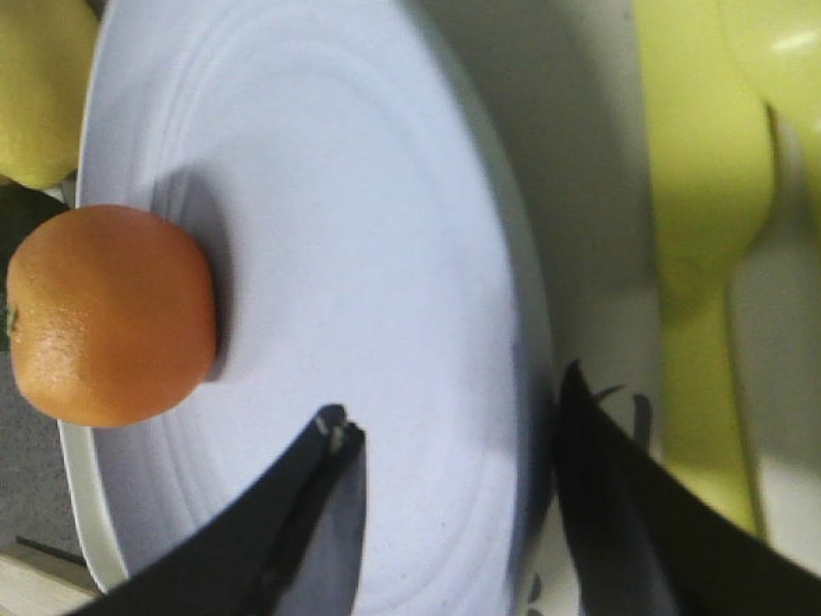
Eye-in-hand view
### Give the along-axis distance from the fingertip plane to the orange at (109,291). In centimeters, please. Format: JSON
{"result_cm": 8.2}

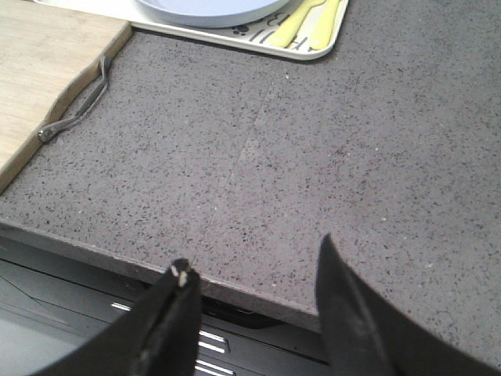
### Give the along-axis distance from the fingertip plane to the plate at (223,16). In centimeters, please. Format: JSON
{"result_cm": 34.6}

